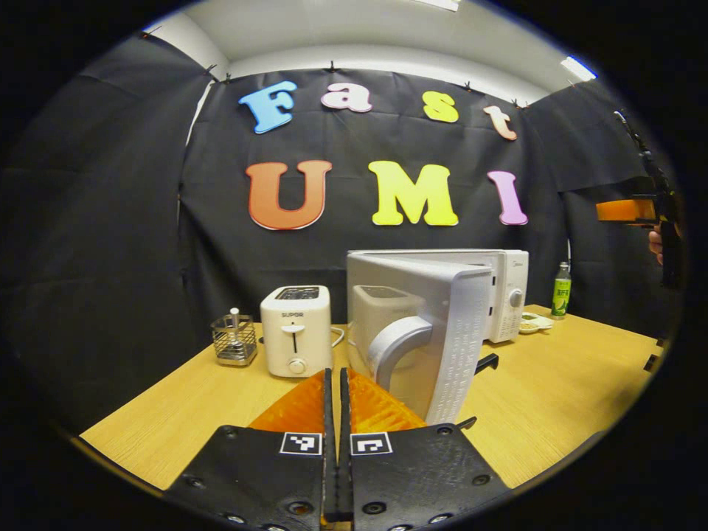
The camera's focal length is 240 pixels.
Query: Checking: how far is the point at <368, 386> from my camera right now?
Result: about 11.9 cm
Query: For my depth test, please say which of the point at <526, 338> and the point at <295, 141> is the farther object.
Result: the point at <295, 141>
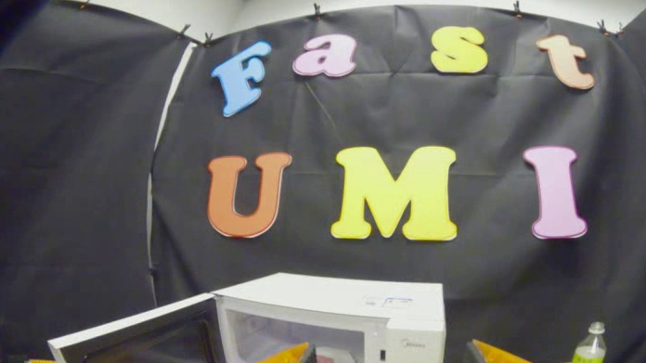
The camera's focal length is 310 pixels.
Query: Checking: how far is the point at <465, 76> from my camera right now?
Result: about 82.9 cm
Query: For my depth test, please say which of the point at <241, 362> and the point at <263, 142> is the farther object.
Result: the point at <263, 142>
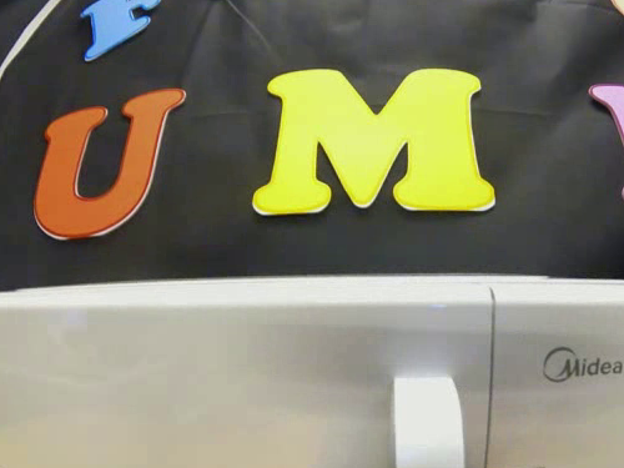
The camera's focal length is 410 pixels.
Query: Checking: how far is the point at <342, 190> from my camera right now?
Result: about 55.6 cm
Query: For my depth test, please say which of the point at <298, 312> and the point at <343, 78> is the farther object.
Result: the point at <343, 78>
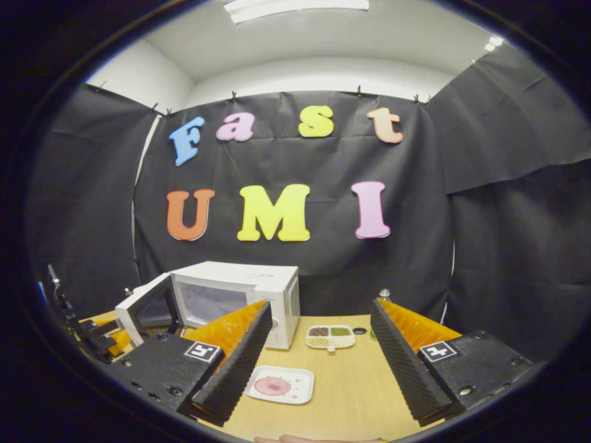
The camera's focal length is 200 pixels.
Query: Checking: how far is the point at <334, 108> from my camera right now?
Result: about 96.4 cm
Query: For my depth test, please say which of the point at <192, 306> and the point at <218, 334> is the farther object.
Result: the point at <192, 306>
